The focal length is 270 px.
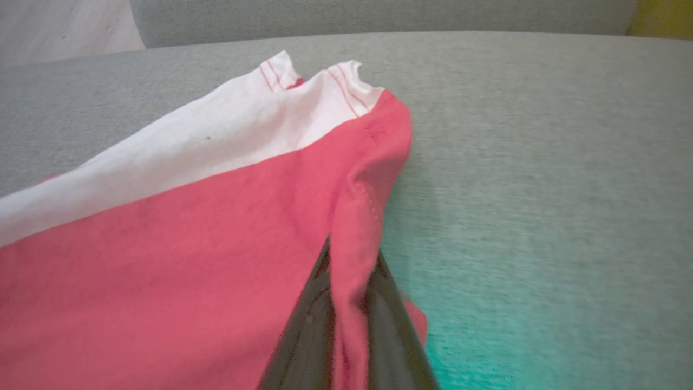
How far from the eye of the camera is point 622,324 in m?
0.085

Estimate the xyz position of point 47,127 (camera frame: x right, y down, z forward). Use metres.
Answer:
(-0.185, -0.056, 0.155)

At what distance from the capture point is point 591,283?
0.294ft

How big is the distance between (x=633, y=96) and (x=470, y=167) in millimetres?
97

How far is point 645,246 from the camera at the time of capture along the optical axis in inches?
3.75

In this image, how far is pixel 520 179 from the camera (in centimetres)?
10.7

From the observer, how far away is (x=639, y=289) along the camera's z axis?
0.090 m

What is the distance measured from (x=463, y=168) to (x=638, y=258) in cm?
7.1

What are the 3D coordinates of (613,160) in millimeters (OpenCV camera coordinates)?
(112, -24, 108)

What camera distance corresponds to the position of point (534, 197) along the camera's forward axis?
103mm

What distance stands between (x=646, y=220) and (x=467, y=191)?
70 millimetres

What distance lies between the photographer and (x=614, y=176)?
0.105 meters

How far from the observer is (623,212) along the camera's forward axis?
0.099 metres

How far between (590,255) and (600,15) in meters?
0.294

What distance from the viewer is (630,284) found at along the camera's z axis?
0.295ft

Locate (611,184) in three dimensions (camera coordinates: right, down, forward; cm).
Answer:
(10.7, -1.3, 10.4)

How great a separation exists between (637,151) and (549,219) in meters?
0.059
